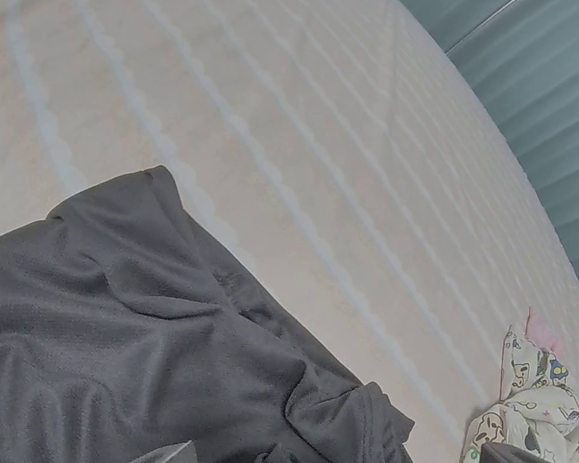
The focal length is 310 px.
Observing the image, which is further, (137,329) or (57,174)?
(57,174)

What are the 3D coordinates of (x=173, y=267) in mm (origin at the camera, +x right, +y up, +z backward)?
(-69, -19, -181)

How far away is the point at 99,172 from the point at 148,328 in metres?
0.123

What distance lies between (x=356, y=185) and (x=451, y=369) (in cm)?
23.7

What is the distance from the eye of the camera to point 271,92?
344 millimetres

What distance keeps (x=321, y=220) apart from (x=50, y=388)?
24.3 cm

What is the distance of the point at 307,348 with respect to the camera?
0.214 meters

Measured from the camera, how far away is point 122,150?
0.226 metres

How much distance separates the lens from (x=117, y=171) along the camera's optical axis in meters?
0.217

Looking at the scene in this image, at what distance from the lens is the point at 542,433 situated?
23.8 cm

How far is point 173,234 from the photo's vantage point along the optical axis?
0.183m

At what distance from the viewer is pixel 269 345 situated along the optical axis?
17.8 centimetres

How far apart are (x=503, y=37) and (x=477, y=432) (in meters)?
1.553

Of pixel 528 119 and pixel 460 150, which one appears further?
pixel 528 119

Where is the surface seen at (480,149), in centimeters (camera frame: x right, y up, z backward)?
(46.4, 22.4, -69.6)

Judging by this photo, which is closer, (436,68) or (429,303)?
(429,303)

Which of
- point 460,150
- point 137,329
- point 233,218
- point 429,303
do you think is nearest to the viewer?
point 137,329

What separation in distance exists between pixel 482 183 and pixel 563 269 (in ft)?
1.964

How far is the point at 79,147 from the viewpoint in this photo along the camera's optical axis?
0.209 m

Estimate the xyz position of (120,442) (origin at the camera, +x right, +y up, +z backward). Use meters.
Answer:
(-0.090, -0.101, -0.125)

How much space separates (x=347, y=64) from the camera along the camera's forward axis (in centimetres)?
47.6

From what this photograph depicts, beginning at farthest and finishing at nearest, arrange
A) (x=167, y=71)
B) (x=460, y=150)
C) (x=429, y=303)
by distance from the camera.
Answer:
(x=460, y=150) > (x=429, y=303) > (x=167, y=71)

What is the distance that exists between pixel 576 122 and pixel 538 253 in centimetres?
85.5
